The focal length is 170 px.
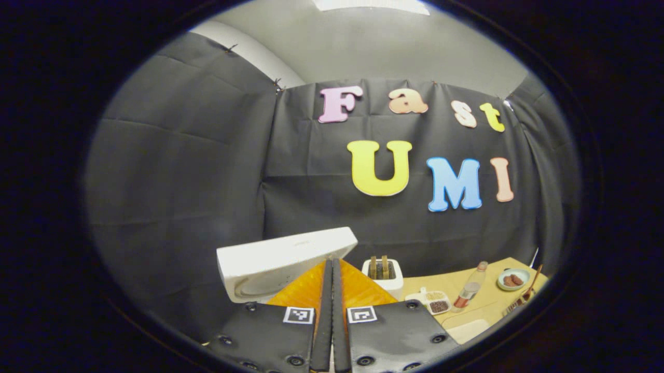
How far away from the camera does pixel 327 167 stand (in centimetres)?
96.7

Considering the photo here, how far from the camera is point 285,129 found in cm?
110.1

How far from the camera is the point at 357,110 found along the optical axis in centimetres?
99.7

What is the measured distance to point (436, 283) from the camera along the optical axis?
540 millimetres

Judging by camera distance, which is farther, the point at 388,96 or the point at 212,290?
the point at 388,96

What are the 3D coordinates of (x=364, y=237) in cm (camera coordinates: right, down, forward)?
(17.9, 30.5, 85.7)

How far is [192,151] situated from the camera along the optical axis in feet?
1.800

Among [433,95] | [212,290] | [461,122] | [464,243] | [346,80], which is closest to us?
[212,290]

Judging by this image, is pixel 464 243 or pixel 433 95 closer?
pixel 464 243

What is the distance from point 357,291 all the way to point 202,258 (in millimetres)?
856

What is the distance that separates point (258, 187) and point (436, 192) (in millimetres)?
1082

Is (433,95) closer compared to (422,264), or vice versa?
(422,264)

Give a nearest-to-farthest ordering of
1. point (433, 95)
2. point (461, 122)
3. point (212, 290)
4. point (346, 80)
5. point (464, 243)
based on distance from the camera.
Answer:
1. point (212, 290)
2. point (464, 243)
3. point (461, 122)
4. point (433, 95)
5. point (346, 80)

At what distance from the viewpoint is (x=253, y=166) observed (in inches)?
37.99

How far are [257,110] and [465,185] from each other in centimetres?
148.0

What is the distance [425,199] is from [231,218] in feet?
3.521

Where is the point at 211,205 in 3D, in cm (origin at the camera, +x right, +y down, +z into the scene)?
(-59.8, 9.9, 66.5)

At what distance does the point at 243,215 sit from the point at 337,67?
2982mm

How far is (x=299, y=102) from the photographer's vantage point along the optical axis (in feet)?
3.712

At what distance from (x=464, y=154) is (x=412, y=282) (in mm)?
879

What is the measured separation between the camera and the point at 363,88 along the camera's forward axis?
3.313 feet

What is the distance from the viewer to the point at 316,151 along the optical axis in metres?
1.008

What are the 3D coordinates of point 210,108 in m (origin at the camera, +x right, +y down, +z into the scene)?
(-0.643, -0.484, 0.603)
